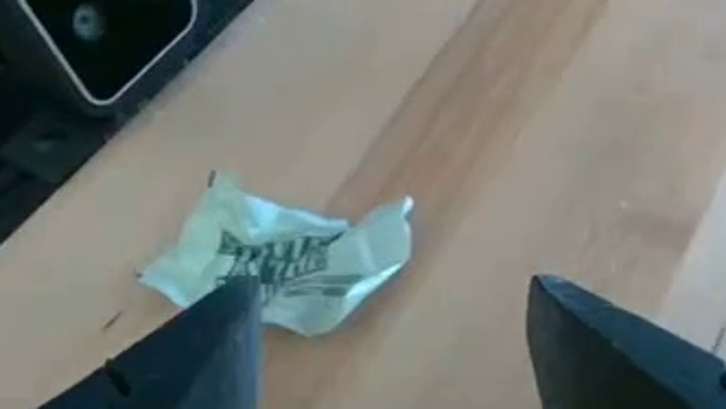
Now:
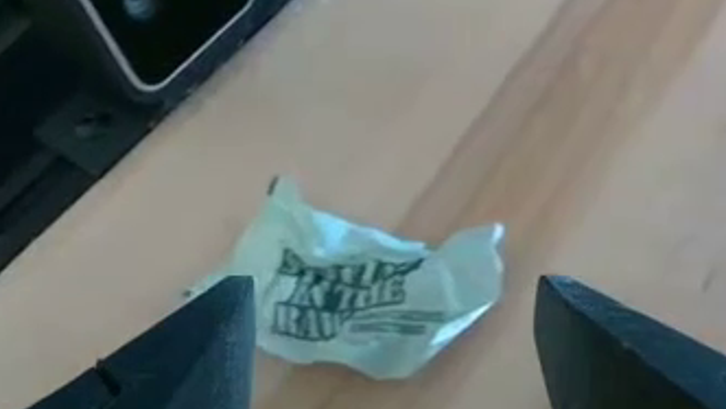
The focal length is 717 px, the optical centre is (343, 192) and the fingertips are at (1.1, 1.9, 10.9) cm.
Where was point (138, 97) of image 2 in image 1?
[92, 110]
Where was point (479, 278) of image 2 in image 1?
[391, 244]
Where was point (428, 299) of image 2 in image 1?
[347, 264]
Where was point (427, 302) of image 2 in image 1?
[346, 268]
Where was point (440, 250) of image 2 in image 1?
[360, 224]
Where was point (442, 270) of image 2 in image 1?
[360, 239]
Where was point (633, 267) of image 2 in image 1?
[528, 229]
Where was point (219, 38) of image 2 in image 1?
[164, 57]
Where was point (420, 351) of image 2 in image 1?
[341, 308]
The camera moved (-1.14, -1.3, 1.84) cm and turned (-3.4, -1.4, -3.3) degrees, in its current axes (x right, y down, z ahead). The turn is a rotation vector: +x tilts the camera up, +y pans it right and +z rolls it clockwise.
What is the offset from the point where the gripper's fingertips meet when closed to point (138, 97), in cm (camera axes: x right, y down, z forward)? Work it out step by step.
In image 1: (92, 110)
Lens distortion: small
Without the rotation = (92, 110) rotated by (3.4, 1.4, 3.3) degrees = (116, 54)
Disparity in y = 54 - 97 = -43 px
Pixels from centre = 54 - 192 = -138 px
Depth = (focal length · move down - pixels from centre · move ahead) / disparity = (717 · (-1.3) - (-138) · 1.84) / (-43) = (-932.1 - (-253.92)) / (-43) = -678.18 / (-43) = 15.8 cm
Right of the camera = (x - centre x) · depth / focal length = (138 - 343) · 15.8 / 717 = -4.5 cm
Down from the camera = (y - centre y) · depth / focal length = (97 - 192) · 15.8 / 717 = -2.1 cm
Offset = (right, down, depth) - fingertips = (-4.5, -2.1, 15.8) - (1.1, 1.9, 10.9) = (-5.6, -4.0, 4.9) cm
Would closing now pinch that exact spot? no
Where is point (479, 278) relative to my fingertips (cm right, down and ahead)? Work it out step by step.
In image 1: (391, 244)
Lens distortion: small
Without the rotation = (391, 244) rotated by (3.4, 1.4, 3.3) degrees = (407, 205)
Disparity in y = 205 - 278 = -73 px
Pixels from centre = 205 - 192 = 13 px
Depth = (focal length · move down - pixels from centre · move ahead) / disparity = (717 · (-1.3) - 13 · 1.84) / (-73) = (-932.1 - 23.92) / (-73) = -956.02 / (-73) = 13.1 cm
Right of the camera = (x - centre x) · depth / focal length = (479 - 343) · 13.1 / 717 = 2.5 cm
Down from the camera = (y - centre y) · depth / focal length = (278 - 192) · 13.1 / 717 = 1.6 cm
Offset = (right, down, depth) - fingertips = (2.5, 1.6, 13.1) - (1.1, 1.9, 10.9) = (1.4, -0.3, 2.2) cm
Would closing now pinch that exact spot? no
